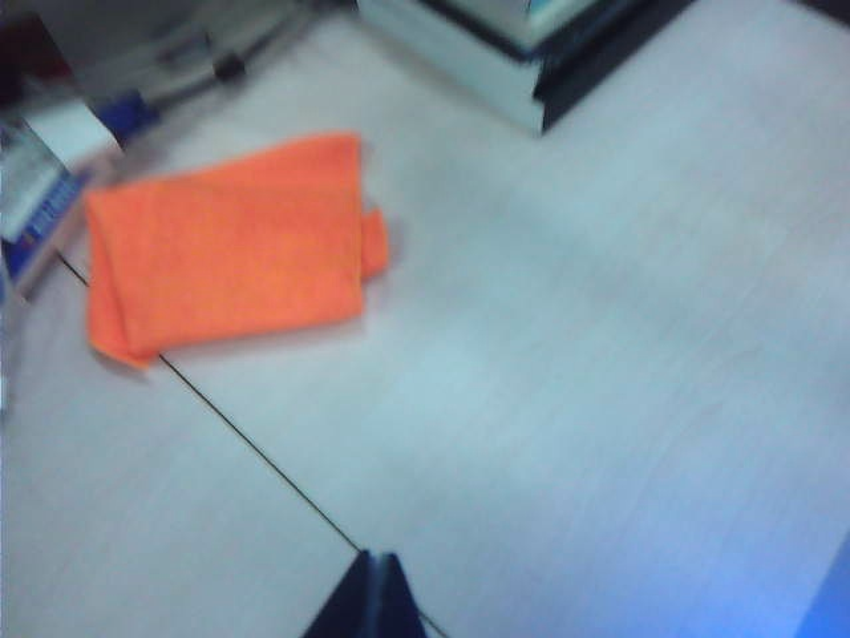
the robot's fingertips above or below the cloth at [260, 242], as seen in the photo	below
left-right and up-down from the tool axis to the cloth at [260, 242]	11.4 cm left, 7.4 cm down
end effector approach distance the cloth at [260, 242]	32.2 cm
